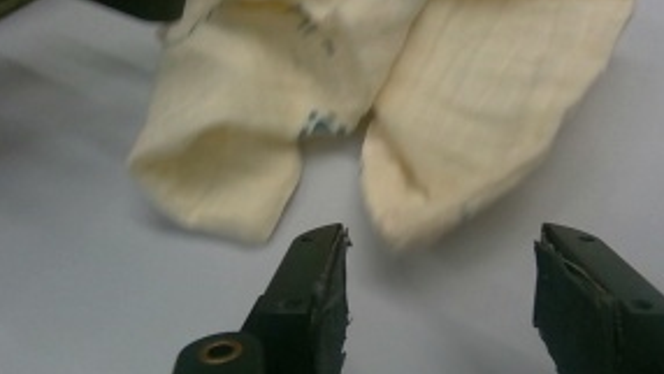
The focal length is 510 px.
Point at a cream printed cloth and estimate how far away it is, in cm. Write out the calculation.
Location: (458, 42)
Edges: (152, 102), (576, 102)
Size in the image = 576 − 152 = 424 px
True size ≈ 13.6 cm
Distance from the camera = focal length × true size / size in the image = 510 × 13.6 / 424 = 16.4 cm
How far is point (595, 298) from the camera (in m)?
0.076
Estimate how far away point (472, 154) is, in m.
0.150
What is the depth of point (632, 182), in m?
0.158
